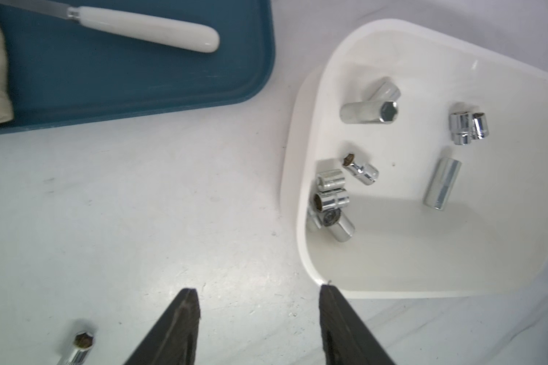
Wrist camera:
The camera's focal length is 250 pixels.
After exchanging the two side halves of this picture, would the right half contain the white-handled knife at (148, 28)?
=> Yes.
To push the box at (514, 165) aside, should the gripper travel along the left or right part of the frame?
=> Right.
